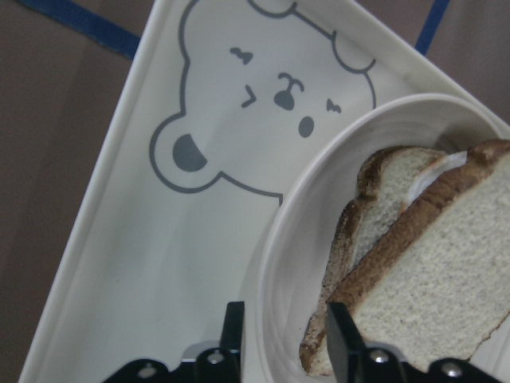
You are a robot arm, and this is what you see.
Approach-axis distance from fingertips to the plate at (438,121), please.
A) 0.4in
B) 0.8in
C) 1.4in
C
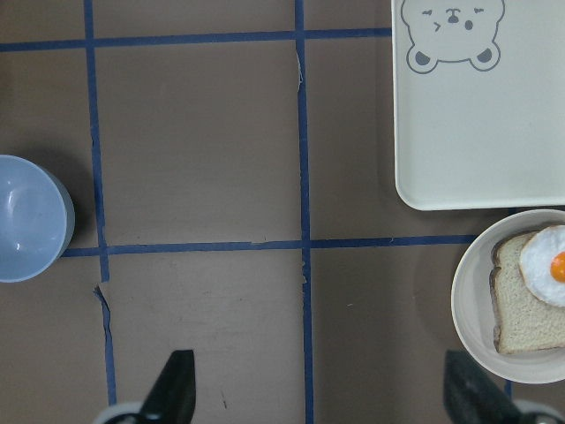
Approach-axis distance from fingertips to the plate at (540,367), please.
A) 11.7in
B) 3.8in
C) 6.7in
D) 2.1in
A
